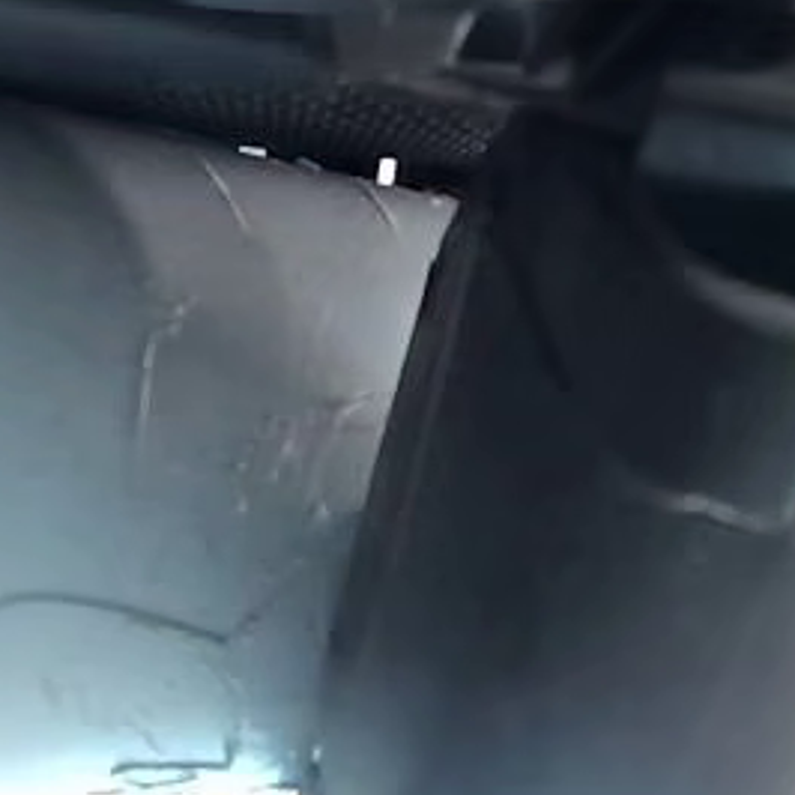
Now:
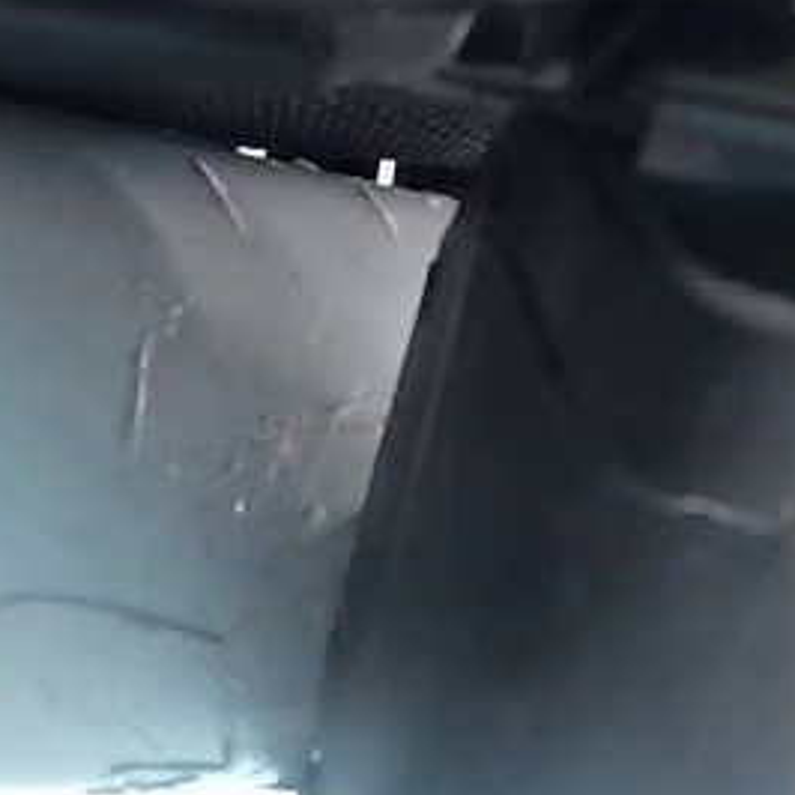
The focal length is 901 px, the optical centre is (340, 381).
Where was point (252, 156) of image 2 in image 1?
moved
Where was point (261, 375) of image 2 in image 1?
moved
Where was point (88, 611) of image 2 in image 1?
moved
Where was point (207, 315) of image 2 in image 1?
moved
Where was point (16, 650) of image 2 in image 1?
moved
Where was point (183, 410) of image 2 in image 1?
moved
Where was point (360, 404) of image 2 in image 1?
moved
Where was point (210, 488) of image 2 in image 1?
moved
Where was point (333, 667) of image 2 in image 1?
on the gripper
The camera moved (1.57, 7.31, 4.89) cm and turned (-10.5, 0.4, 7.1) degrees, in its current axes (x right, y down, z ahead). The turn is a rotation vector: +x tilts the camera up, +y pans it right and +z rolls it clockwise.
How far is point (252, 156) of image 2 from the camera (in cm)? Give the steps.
Match in image 1: it moved, so can't triangulate
Depth ~ 7.8 cm
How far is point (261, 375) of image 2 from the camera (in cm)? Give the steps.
Match in image 1: it moved, so can't triangulate
Depth ~ 7.5 cm
